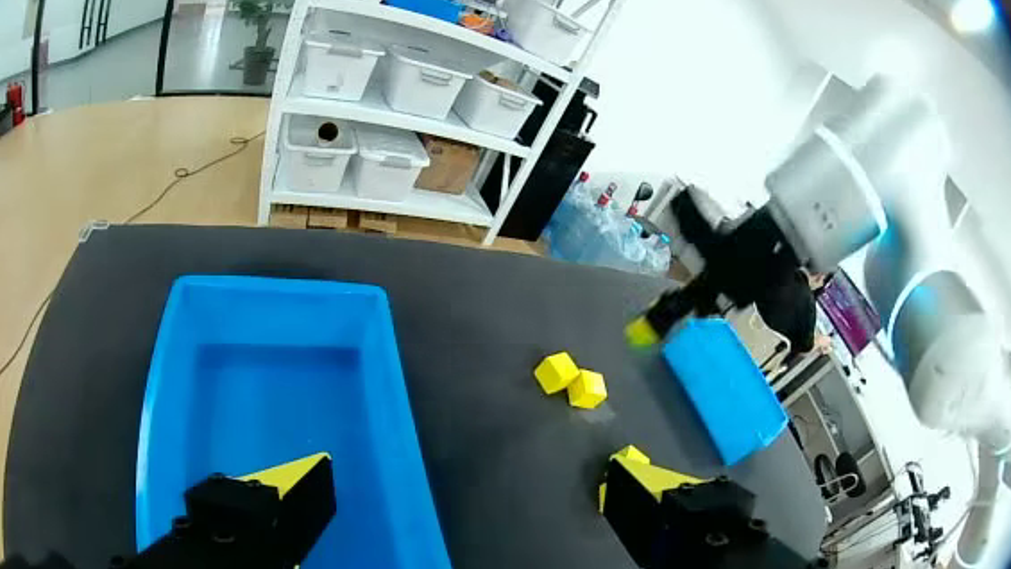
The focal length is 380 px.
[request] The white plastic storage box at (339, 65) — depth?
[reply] ~104.6 cm
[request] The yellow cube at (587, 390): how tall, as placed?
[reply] ~2.9 cm
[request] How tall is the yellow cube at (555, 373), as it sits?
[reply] ~2.8 cm
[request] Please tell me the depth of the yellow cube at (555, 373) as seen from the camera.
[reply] ~38.0 cm
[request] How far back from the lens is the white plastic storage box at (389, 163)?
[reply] ~138.7 cm
